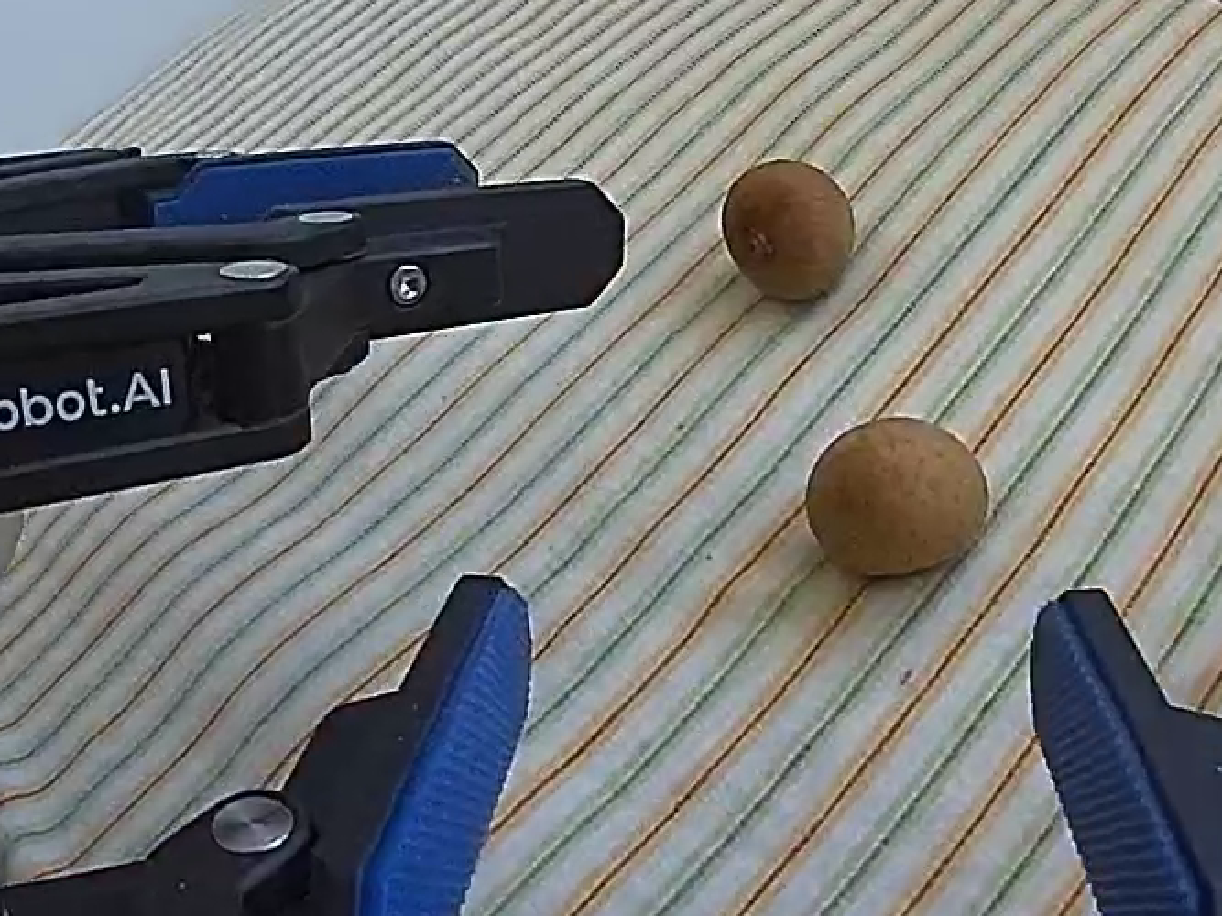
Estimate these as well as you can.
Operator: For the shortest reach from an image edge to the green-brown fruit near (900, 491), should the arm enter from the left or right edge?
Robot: right
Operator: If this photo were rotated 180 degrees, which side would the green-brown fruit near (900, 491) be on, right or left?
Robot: left
